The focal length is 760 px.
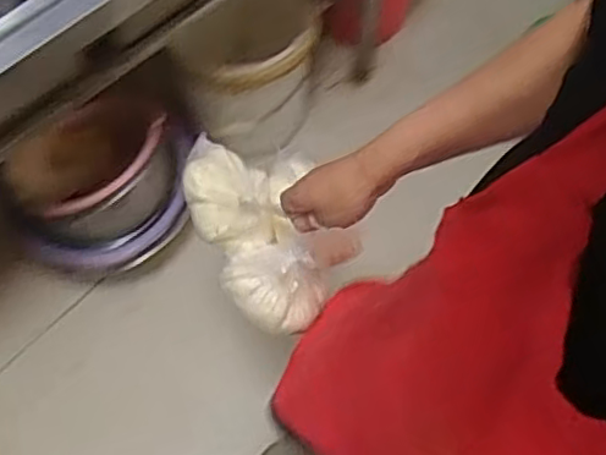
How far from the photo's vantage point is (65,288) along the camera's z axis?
4.967 feet

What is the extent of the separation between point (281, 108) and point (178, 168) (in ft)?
0.949

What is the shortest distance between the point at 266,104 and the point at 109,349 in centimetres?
58.1

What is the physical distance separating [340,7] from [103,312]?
78.7 cm

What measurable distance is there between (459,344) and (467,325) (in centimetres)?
1.1

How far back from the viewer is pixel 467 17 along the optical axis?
1.829 m

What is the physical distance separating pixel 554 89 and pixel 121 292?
1.130 meters

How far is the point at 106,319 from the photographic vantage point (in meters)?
1.512

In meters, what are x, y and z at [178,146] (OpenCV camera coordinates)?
(-0.225, -0.147, 1.367)

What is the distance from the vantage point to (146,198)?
1.372 m

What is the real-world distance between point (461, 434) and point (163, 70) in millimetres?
1207

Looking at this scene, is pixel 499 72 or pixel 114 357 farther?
pixel 114 357

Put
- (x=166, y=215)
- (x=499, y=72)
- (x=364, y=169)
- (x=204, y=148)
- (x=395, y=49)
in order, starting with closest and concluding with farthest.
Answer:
1. (x=499, y=72)
2. (x=364, y=169)
3. (x=204, y=148)
4. (x=166, y=215)
5. (x=395, y=49)

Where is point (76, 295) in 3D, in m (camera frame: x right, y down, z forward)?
(-0.456, 0.137, 1.510)

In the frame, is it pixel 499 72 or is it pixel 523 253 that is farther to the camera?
pixel 499 72

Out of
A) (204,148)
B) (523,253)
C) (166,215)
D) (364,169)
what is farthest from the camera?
(166,215)

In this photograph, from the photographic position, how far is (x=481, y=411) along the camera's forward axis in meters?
0.354

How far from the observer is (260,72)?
4.600ft

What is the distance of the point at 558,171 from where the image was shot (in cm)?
30.7

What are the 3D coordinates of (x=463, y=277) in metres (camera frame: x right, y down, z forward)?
(0.077, 0.024, 0.370)

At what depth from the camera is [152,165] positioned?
1.335m

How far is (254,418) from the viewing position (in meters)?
1.461

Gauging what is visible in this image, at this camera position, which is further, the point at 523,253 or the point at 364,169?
the point at 364,169
